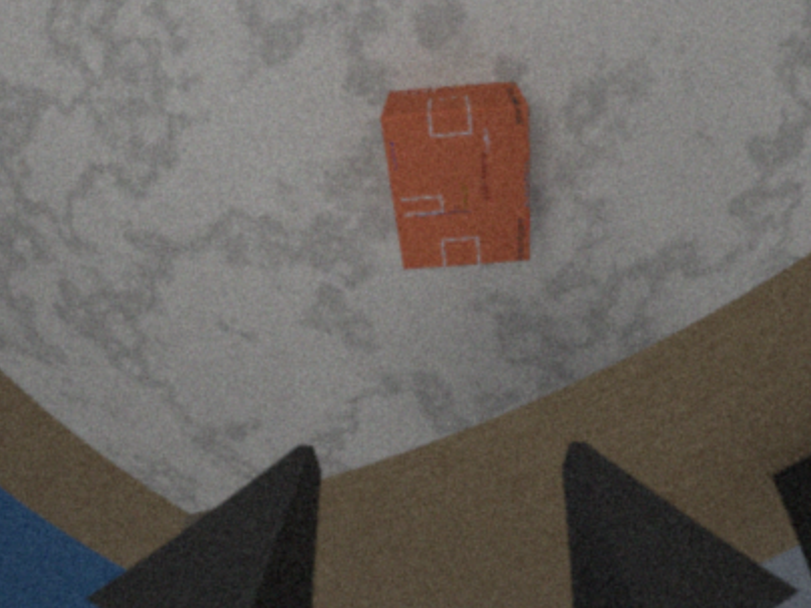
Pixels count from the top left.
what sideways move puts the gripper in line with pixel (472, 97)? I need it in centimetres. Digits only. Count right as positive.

1.2

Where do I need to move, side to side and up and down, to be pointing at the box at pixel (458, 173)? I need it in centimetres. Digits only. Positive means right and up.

[0.7, 1.9]

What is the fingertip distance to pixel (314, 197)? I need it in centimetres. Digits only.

14.3

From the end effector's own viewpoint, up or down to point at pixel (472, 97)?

up

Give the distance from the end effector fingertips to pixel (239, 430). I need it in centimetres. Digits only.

26.4

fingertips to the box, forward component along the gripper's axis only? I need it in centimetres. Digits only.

9.8

